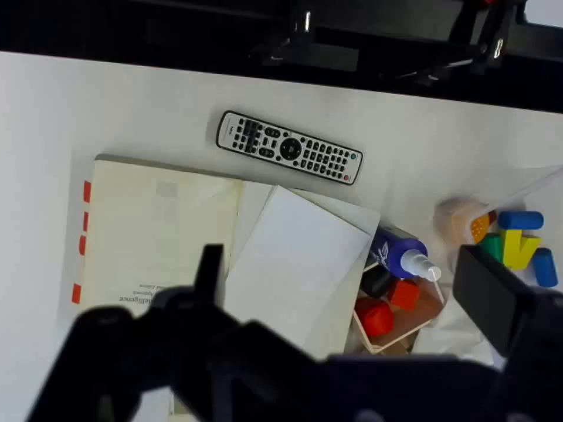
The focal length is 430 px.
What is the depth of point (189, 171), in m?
0.55
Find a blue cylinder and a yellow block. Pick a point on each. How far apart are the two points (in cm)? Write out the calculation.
Blue cylinder: pixel (514, 220), depth ≈ 66.1 cm
Yellow block: pixel (519, 245), depth ≈ 68.8 cm
Difference across the image ≈ 4.7 cm
Depth difference = 68.8 − 66.1 = 2.7 cm
Distance = √(difference across the image² + depth difference²) = √(4.7² + 2.7²) = 5.4 cm
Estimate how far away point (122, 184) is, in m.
0.53
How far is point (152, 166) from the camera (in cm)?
54.3
